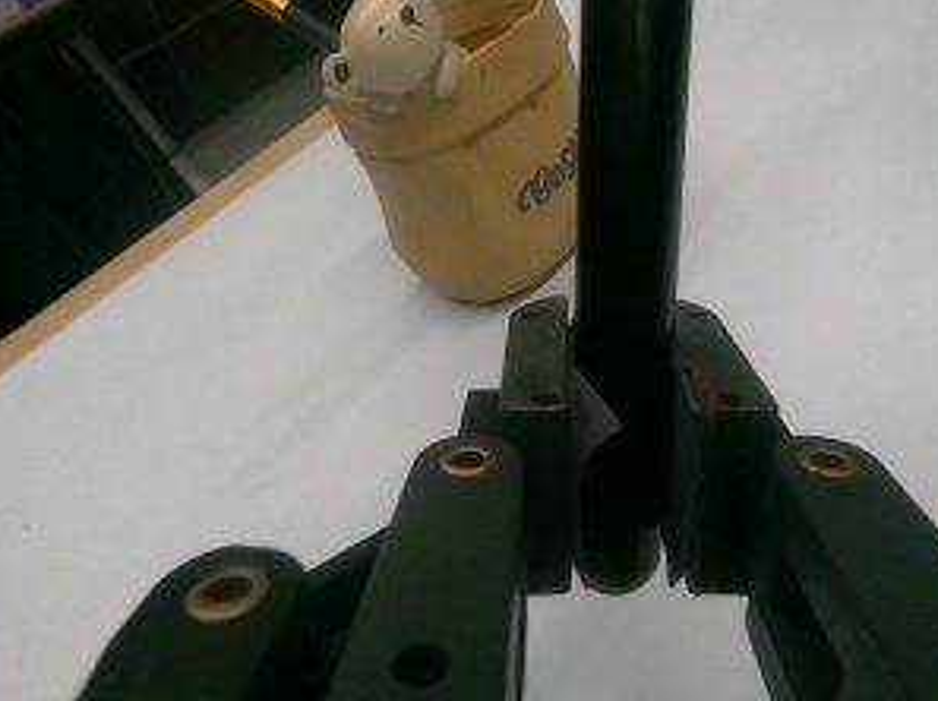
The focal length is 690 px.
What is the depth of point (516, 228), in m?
0.213
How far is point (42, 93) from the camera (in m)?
1.413
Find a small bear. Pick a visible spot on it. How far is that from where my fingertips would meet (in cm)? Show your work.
Where the fingertips would meet: pixel (600, 369), depth ~ 11.4 cm
Small bear: pixel (399, 48), depth ~ 16.9 cm
Ahead = object depth - fingertip depth = 16.9 - 11.4 = 5.5 cm
Right of the fingertips ~ -4.5 cm
Down from the fingertips ~ -7.5 cm
Total distance = sqrt(ahead**2 + right**2 + down**2) = sqrt(5.5**2 + (-4.5)**2 + (-7.5)**2) = 10.3 cm
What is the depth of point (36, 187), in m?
1.403
